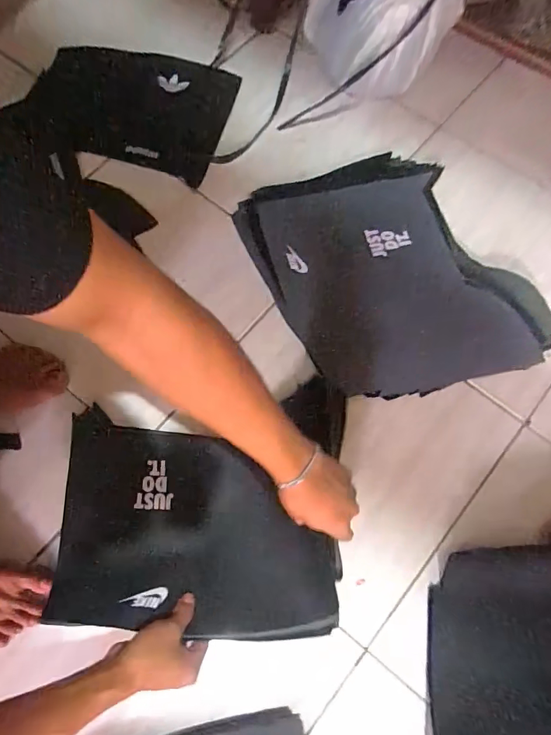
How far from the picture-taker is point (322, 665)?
1.628 ft

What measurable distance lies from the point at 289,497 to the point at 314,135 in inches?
25.89

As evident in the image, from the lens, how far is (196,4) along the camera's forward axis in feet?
2.913

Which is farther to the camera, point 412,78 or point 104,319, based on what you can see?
point 412,78

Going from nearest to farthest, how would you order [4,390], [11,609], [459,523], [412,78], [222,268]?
[11,609] → [4,390] → [459,523] → [222,268] → [412,78]

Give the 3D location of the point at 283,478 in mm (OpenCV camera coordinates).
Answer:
(5, 109, 396)

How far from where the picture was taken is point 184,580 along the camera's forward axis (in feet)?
1.562

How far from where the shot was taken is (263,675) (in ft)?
1.591

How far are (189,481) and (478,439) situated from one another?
41.3cm

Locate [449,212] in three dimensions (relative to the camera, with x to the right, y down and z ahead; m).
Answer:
(0.262, -0.230, 0.790)

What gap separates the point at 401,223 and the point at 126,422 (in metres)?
0.527

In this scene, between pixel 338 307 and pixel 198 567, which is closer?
pixel 198 567

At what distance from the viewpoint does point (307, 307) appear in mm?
705

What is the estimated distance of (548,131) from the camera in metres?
0.858

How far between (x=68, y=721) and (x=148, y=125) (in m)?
0.963

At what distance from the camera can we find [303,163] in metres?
0.846

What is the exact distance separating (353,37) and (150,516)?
821mm

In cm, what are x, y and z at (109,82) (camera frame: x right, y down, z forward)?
(-32.1, -51.3, 85.9)

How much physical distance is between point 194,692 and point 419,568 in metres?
0.335

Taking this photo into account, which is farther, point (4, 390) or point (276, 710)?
point (4, 390)

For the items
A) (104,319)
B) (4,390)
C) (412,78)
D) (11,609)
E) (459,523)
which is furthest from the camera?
(412,78)

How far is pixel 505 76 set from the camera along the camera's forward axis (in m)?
0.893

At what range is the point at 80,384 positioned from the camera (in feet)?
2.484
